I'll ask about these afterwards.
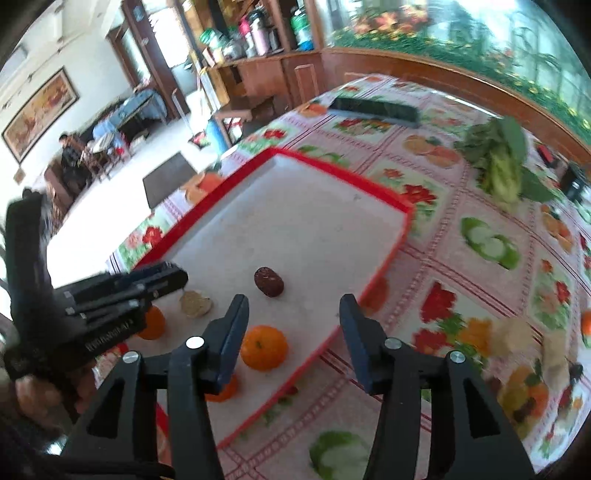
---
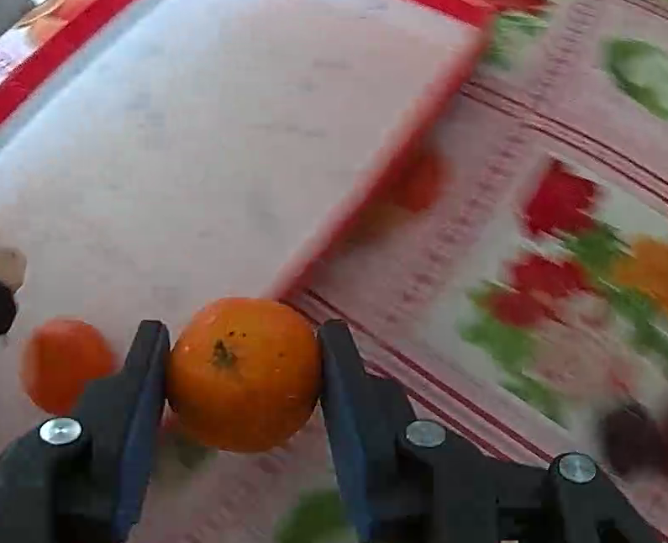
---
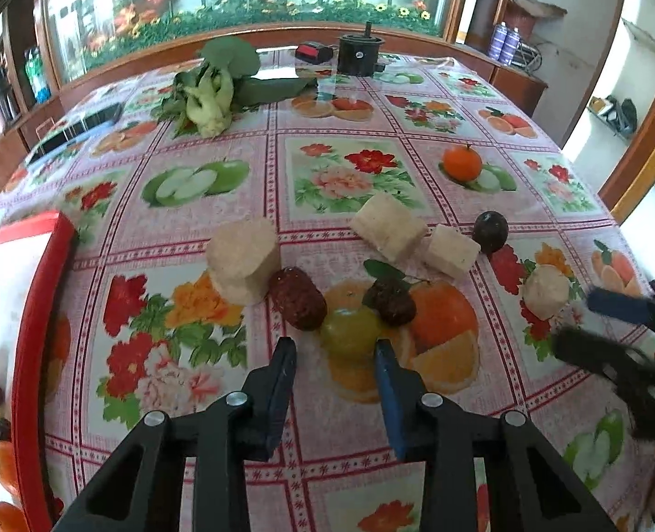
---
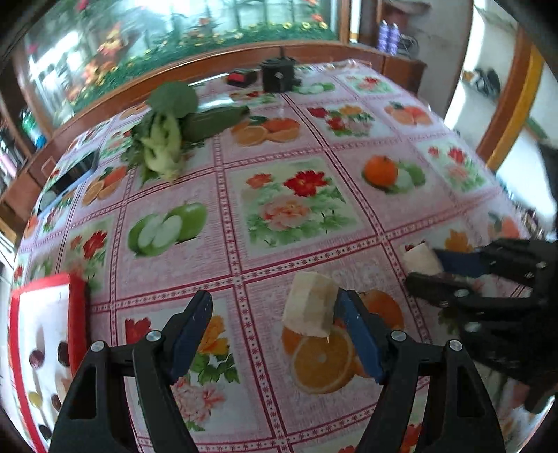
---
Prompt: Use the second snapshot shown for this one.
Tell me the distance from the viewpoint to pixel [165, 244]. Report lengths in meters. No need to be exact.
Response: 0.20m

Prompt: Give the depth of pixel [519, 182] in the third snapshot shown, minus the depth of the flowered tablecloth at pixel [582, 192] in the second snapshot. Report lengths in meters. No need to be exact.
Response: 0.03m

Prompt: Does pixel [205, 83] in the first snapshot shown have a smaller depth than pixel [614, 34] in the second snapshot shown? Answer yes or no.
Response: no

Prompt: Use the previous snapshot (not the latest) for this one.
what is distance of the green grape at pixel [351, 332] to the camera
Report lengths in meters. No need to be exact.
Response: 0.12m

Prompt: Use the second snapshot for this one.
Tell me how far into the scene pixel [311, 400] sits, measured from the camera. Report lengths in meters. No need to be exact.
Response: 0.11m

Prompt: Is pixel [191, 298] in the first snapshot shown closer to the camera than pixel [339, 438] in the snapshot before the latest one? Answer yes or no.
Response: no

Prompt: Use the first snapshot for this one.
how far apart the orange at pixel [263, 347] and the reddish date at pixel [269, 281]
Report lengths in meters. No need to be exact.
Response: 0.06m

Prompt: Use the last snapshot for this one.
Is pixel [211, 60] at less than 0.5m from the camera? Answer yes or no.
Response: no

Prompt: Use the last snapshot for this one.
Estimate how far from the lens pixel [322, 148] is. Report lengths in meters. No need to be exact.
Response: 0.23m

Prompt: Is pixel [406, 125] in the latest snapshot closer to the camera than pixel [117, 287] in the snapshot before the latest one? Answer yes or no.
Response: no

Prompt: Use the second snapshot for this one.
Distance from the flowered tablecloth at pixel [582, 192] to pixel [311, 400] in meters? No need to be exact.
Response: 0.15m

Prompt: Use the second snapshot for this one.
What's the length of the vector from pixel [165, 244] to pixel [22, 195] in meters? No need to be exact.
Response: 0.09m

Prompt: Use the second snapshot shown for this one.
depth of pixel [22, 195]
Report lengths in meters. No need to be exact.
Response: 0.22m

